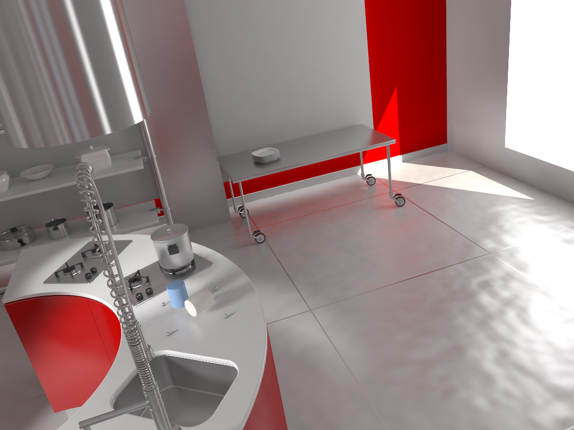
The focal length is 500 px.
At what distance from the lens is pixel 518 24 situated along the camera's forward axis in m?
4.58

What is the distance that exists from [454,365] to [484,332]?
36cm

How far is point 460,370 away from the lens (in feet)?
9.28

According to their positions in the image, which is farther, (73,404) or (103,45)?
(73,404)

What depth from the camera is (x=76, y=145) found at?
14.6ft

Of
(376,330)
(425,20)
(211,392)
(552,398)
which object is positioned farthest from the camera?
(425,20)

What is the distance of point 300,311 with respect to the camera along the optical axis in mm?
3550

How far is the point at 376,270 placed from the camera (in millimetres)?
3887

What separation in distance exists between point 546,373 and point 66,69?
2.81m

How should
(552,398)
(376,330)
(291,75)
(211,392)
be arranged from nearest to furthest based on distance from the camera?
(211,392) → (552,398) → (376,330) → (291,75)

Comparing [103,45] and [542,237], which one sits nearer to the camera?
[103,45]

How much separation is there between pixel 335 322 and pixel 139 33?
2.89 metres

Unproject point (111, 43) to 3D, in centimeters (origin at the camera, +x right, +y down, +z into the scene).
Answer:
(-73, -71, 206)

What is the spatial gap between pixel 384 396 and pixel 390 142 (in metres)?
2.49

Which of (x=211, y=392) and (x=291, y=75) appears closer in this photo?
(x=211, y=392)

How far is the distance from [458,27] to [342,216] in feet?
7.91

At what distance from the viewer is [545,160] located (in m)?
4.59

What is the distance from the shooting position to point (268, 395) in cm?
187

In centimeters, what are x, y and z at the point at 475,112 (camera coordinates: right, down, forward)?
(203, -111, 536)

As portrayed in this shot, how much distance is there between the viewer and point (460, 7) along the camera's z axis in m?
5.15

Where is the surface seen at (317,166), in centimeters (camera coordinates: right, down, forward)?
(34, -55, 560)

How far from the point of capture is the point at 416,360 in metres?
2.95

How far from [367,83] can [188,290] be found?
3476mm
